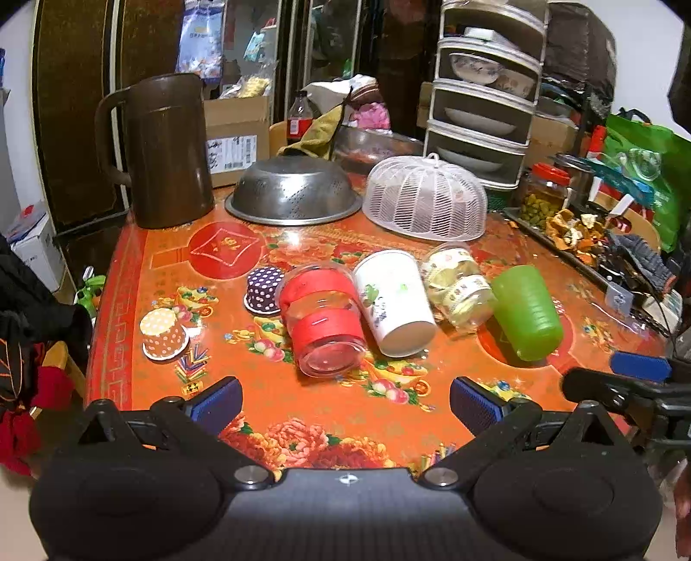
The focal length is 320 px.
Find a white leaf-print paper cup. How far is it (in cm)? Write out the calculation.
Pixel: (395, 302)
Opposite edges: (379, 251), (410, 355)
Span in pixels = √((410 - 379)² + (355 - 251)²) = 109 px
Real span ≈ 10.1 cm
Distance = focal length · real span / span in pixels = 320 · 10.1 / 109 = 29.7 cm
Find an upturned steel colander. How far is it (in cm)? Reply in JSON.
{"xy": [293, 192], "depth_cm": 49.4}
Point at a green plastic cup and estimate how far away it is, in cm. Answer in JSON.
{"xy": [527, 313], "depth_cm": 27.9}
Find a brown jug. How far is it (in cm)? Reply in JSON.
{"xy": [166, 151], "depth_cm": 41.6}
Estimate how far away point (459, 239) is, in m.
0.49
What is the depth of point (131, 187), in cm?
43.6
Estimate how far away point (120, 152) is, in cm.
81.2
